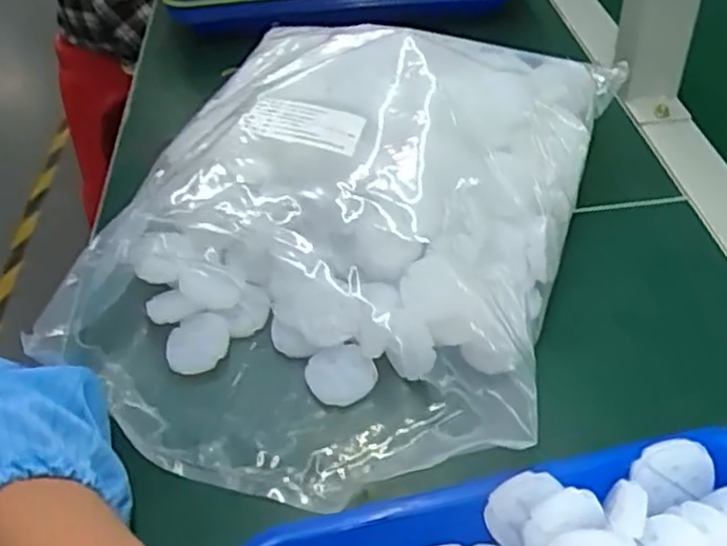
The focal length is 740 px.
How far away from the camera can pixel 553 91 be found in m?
0.473

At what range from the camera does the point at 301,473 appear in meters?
0.354

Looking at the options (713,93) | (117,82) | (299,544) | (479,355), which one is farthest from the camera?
(117,82)

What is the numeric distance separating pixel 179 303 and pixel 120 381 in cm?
5.6

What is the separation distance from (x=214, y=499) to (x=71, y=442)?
0.078 m

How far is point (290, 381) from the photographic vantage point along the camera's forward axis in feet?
1.317

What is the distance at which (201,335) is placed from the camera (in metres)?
0.421

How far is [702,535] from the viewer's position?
0.290 metres

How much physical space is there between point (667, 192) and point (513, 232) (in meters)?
0.141

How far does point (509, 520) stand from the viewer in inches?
11.91

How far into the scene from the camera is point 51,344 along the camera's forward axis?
0.383 metres

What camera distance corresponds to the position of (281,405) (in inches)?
15.31

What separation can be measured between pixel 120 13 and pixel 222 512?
3.683ft

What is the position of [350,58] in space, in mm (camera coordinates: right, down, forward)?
(-8, -135, 466)

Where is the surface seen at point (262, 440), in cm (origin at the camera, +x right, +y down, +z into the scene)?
(-5.1, 8.5, 37.4)

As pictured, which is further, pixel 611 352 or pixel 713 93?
pixel 713 93

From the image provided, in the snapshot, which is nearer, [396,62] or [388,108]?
[388,108]

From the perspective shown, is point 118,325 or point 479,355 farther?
point 118,325

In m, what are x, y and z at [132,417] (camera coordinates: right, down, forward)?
(-0.119, 0.075, 0.381)

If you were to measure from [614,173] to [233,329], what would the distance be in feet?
0.868

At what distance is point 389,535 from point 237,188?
17.4 cm

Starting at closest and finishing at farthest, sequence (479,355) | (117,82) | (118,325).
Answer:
(479,355), (118,325), (117,82)

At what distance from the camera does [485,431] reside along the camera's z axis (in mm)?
295
